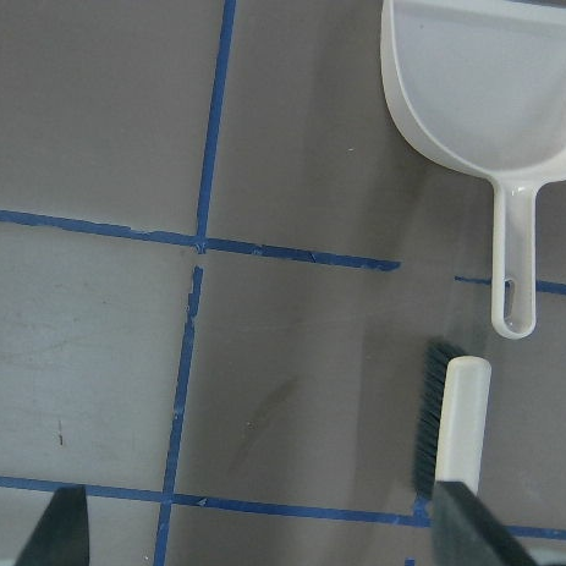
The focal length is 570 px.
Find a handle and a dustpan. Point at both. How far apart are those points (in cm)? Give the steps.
Handle: pixel (515, 198), depth ≈ 45.8 cm
Dustpan: pixel (493, 80), depth ≈ 51.1 cm
Difference across the image ≈ 11.7 cm
Depth difference = 51.1 - 45.8 = 5.3 cm
Straight-line distance = √(difference across the image² + depth difference²) = √(11.7² + 5.3²) = 12.8 cm
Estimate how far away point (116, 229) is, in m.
0.502
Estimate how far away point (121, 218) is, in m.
0.502
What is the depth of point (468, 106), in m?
0.512
